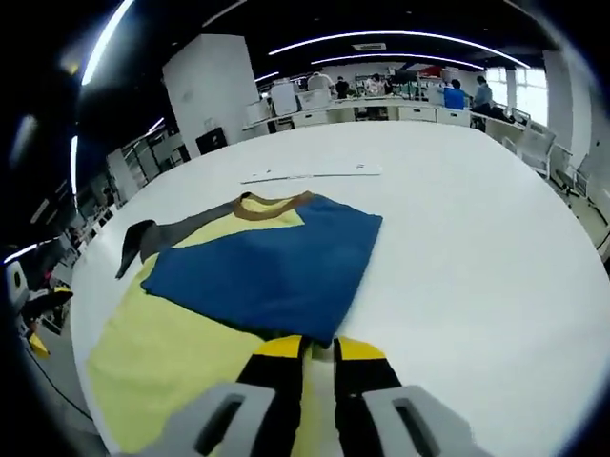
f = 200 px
Could you figure out which of the surface at (353, 103) and the blue sleeve at (262, 271) is farther away?
surface at (353, 103)

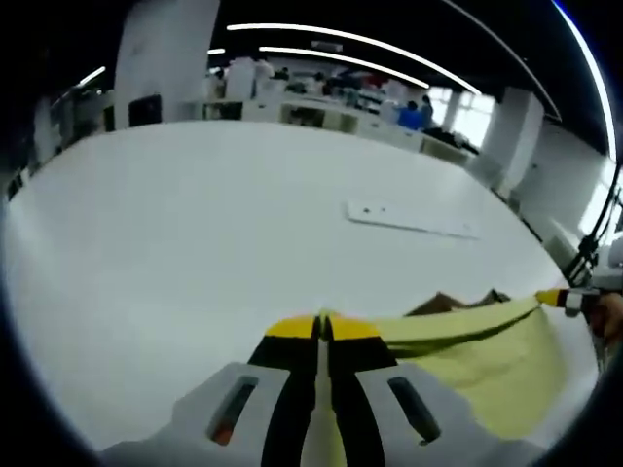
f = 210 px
Could you figure out which of the surface at (252, 366) and the white strip at (409, 220) is farther away?
white strip at (409, 220)

